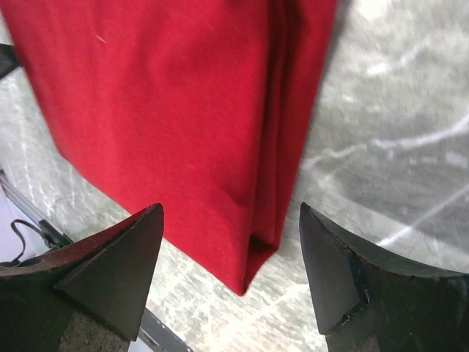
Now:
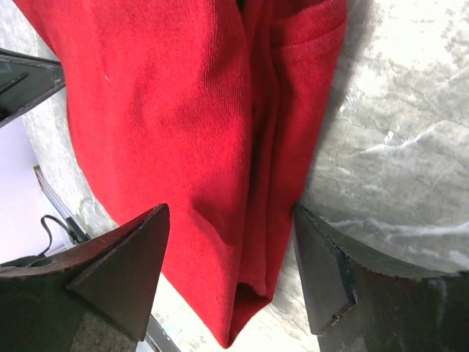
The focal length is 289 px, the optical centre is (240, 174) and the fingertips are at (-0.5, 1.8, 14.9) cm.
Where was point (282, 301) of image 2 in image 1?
[288, 248]
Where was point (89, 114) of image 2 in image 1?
[75, 87]
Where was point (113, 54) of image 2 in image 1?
[110, 9]
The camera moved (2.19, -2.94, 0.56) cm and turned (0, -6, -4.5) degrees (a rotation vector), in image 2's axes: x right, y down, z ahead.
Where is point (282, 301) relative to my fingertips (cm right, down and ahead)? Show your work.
Same point in image 1: (288, 248)
Lens distortion: small
With the camera's turn undone = (288, 248) rotated by (0, 6, 4.5) degrees = (314, 254)
Shift in y = 254 - 301 = -47 px
Pixels from centre = 254 - 174 = 80 px
Depth = (focal length × move down - pixels from centre × move ahead) / shift = (289 × (-2.94) - 80 × 0.56) / (-47) = (-849.66 - 44.8) / (-47) = -894.46 / (-47) = 19.0 cm
Right of the camera = (x - centre x) × depth / focal length = (282 - 240) × 19.0 / 289 = 2.8 cm
Down from the camera = (y - centre y) × depth / focal length = (301 - 174) × 19.0 / 289 = 8.3 cm
From the fingertips = (right, down, depth) - fingertips = (2.8, 8.3, 19.0) - (-0.5, 1.8, 14.9) = (3.3, 6.5, 4.1) cm
Between the fingers? no
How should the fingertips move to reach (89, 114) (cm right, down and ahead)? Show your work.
Same point in image 1: (75, 87)
Lens distortion: small
With the camera's turn undone = (75, 87) rotated by (0, 6, 4.5) degrees = (120, 80)
Shift in y = 80 - 114 = -34 px
Pixels from centre = 80 - 174 = -94 px
Depth = (focal length × move down - pixels from centre × move ahead) / shift = (289 × (-2.94) - (-94) × 0.56) / (-34) = (-849.66 - (-52.64)) / (-34) = -797.02 / (-34) = 23.4 cm
Right of the camera ≈ -12.4 cm
Down from the camera ≈ -4.9 cm
From the fingertips = (right, down, depth) - fingertips = (-12.4, -4.9, 23.4) - (-0.5, 1.8, 14.9) = (-11.9, -6.7, 8.5) cm
Between the fingers? no
